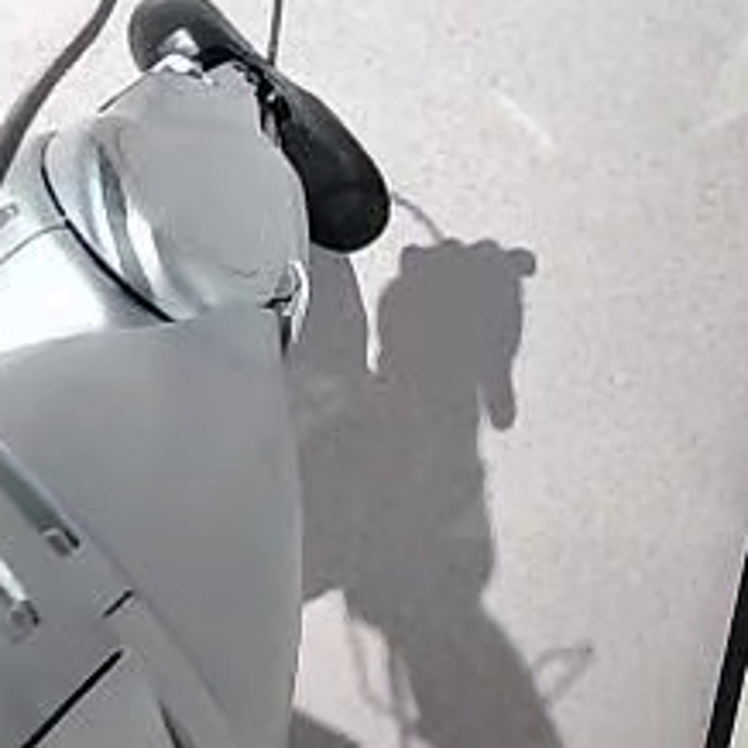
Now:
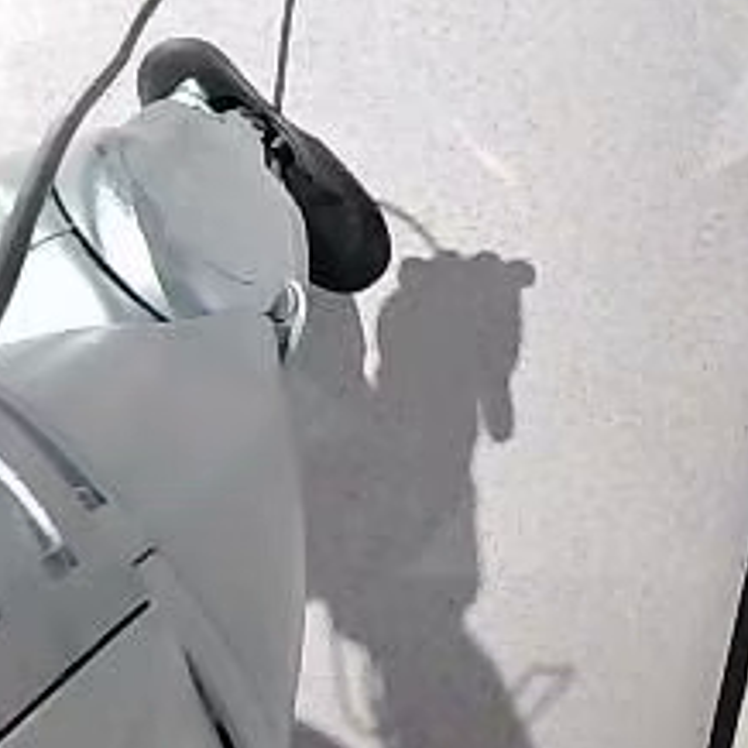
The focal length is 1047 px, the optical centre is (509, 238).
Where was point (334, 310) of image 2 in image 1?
[334, 266]
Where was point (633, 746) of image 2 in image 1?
[639, 710]
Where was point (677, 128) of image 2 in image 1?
[681, 84]
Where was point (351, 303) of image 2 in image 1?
[351, 265]
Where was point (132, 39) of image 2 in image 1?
out of view
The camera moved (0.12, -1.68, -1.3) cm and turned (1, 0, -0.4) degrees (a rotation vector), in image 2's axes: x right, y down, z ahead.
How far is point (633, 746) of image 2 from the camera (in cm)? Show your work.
Match in image 1: (639, 710)
Lens distortion: small
Corrected for the turn = (639, 710) rotated by (-1, 0, 0.4) degrees = (637, 733)
Parallax in y = 733 - 746 = -13 px
Pixels from centre = 733 - 238 = 495 px
Depth = (focal length × move down - pixels from centre × move ahead) / parallax = (1047 × (-1.68) - 495 × (-1.3)) / (-13) = (-1758.96 - (-643.5)) / (-13) = -1115.46 / (-13) = 85.8 cm
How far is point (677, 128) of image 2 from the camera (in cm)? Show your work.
Match in image 1: (681, 84)
Lens distortion: small
Corrected for the turn = (681, 84) rotated by (-1, 0, 0.4) degrees = (682, 104)
Parallax in y = 104 - 128 = -24 px
Pixels from centre = 104 - 238 = -134 px
Depth = (focal length × move down - pixels from centre × move ahead) / parallax = (1047 × (-1.68) - (-134) × (-1.3)) / (-24) = (-1758.96 - 174.2) / (-24) = -1933.16 / (-24) = 80.5 cm
